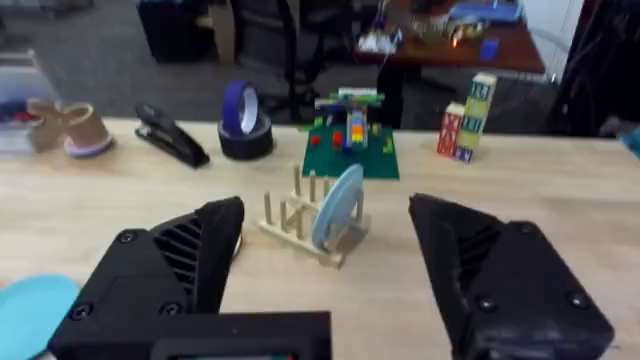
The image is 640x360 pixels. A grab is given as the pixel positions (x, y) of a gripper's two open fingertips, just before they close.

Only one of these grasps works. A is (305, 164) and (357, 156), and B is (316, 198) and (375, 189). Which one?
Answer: B

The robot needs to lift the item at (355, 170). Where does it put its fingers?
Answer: [[303, 204], [368, 204]]

